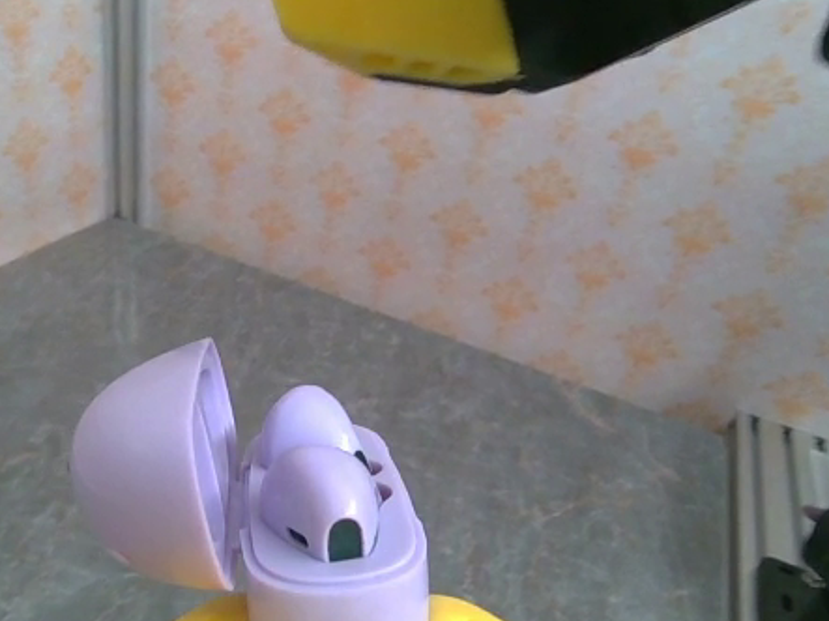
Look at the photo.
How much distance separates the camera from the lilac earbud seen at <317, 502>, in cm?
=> 7.4
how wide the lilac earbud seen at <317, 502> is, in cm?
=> 1.3
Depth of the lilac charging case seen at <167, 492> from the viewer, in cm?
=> 7.1
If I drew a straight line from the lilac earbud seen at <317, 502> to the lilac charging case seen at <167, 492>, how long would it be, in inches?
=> 0.6
